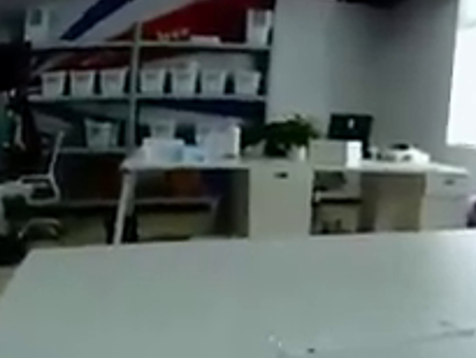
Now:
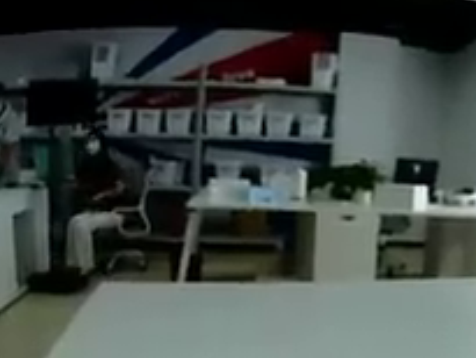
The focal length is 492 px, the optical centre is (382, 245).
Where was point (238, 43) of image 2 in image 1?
[172, 1]
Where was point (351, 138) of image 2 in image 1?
[285, 94]
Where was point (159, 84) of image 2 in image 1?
[92, 46]
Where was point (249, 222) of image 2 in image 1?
[183, 181]
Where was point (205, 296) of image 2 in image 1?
[141, 259]
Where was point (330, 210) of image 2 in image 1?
[264, 167]
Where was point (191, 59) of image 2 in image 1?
[125, 19]
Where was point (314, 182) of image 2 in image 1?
[248, 140]
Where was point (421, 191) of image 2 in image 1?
[355, 147]
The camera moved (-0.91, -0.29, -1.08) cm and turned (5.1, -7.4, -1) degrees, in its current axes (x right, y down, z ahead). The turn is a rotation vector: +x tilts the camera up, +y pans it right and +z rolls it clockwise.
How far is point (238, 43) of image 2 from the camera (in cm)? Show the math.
In image 1: (172, 1)
Lens distortion: too large to triangulate
Estimated depth ≈ 594.2 cm
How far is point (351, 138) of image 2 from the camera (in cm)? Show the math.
In image 1: (285, 94)
Lens distortion: too large to triangulate
Estimated depth ≈ 638.2 cm
